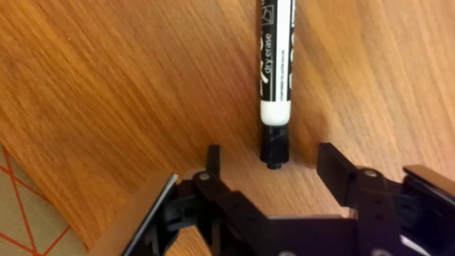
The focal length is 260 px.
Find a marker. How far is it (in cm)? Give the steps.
Location: (276, 81)
Edges: (259, 84), (291, 84)
Size in pixels = 291 - 259 = 32 px
Real size: about 1.8 cm
Depth = focal length * real size / size in pixels = 260 * 1.8 / 32 = 14.6 cm
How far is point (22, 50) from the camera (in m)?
0.152
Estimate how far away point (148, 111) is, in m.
0.163
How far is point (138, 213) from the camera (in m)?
0.095
